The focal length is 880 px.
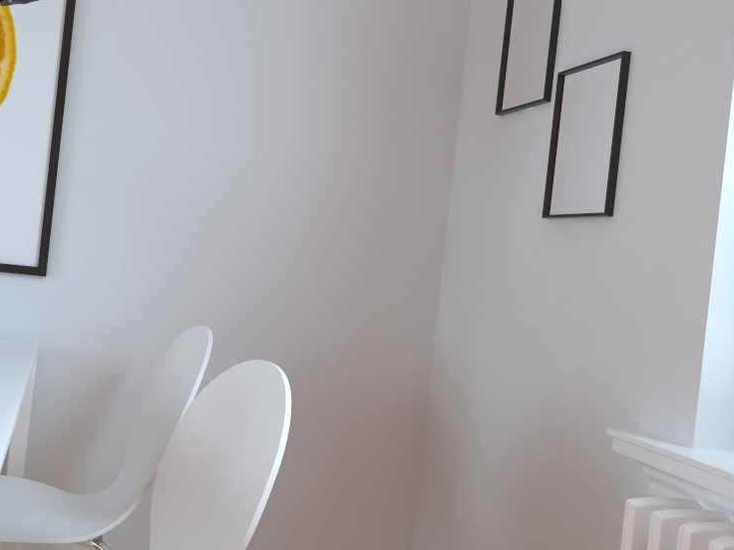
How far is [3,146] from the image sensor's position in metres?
2.11

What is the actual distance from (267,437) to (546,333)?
82cm

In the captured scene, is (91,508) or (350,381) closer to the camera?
(91,508)

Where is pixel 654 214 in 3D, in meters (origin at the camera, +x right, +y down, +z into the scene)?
(0.52, -0.11, 1.61)

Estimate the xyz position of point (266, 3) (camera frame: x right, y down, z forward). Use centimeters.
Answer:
(-26, -71, 230)

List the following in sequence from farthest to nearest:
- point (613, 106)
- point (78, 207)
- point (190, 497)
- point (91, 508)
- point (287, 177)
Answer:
point (287, 177) → point (78, 207) → point (91, 508) → point (613, 106) → point (190, 497)

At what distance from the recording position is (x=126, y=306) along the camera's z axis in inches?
87.5

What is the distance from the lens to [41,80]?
2.12 meters

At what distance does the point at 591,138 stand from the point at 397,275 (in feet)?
2.59

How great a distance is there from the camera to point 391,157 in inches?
95.6

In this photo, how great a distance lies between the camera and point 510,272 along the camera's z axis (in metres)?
2.11

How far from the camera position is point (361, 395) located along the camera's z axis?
2433mm

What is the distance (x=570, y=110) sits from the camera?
1.90 m

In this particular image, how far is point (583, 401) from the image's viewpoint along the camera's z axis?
1762mm

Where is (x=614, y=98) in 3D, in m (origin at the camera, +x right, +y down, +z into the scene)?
(0.49, -0.35, 1.75)

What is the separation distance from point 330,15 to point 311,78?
7.0 inches

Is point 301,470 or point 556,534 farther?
point 301,470

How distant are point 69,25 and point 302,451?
124 centimetres

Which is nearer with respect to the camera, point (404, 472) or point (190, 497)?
point (190, 497)

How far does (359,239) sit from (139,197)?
60cm

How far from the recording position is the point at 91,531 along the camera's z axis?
70.1 inches

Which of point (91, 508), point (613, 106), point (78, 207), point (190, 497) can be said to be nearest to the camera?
point (190, 497)

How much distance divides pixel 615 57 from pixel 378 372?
108cm
